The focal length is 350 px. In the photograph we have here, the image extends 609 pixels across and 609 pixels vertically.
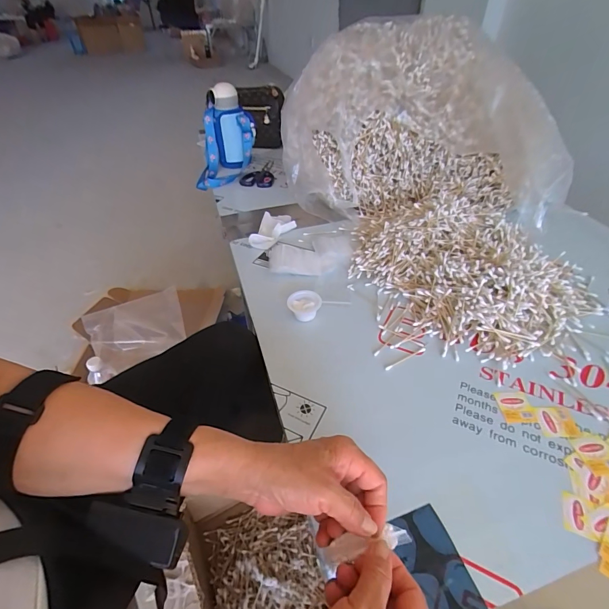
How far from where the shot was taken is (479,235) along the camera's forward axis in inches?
25.00

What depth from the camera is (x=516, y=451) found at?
40.6cm

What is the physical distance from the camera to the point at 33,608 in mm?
220

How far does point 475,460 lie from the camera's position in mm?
401

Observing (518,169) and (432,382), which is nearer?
(432,382)

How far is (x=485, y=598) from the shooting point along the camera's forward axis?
311 millimetres

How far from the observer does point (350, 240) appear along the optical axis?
72.8 cm

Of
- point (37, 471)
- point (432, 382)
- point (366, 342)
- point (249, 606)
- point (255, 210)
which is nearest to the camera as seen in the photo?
point (37, 471)

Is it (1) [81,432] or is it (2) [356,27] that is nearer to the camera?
(1) [81,432]

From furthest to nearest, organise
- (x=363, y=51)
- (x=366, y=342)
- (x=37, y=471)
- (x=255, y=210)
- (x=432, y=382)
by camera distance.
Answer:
1. (x=255, y=210)
2. (x=363, y=51)
3. (x=366, y=342)
4. (x=432, y=382)
5. (x=37, y=471)

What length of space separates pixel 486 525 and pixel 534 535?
0.142 feet

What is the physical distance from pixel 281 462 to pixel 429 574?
194 millimetres

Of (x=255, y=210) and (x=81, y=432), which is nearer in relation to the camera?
(x=81, y=432)

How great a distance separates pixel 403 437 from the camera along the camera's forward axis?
423 mm

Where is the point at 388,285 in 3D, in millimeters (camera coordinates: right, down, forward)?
(146, -33, 611)

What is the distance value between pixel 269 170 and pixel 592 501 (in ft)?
3.131

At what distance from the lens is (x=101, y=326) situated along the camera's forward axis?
103.8 centimetres

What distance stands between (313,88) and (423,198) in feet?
1.119

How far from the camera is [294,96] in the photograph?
75.5 cm

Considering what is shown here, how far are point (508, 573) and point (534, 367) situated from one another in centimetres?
26.3

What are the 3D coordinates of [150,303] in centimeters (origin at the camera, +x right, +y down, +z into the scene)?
(-46.8, -0.3, 106.5)

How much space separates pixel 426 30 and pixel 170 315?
947mm

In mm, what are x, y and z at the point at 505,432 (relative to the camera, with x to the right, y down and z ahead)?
(243, 155, 422)
